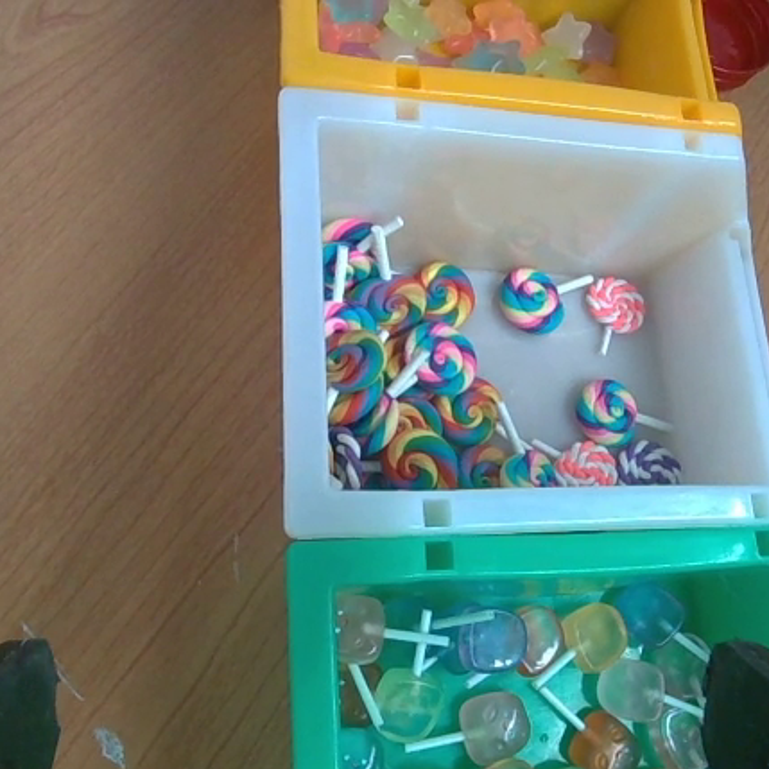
> Which way does the red round lid travel if it's shoved inward, toward the photo's middle, right or left?
left
> If each half of the frame held a separate inventory, which half's inventory, right or left, would be missing the yellow bin at 653,63?
left
> If you read the photo like a line of Hebrew text, does the yellow bin at 653,63 come before or after the middle?
before
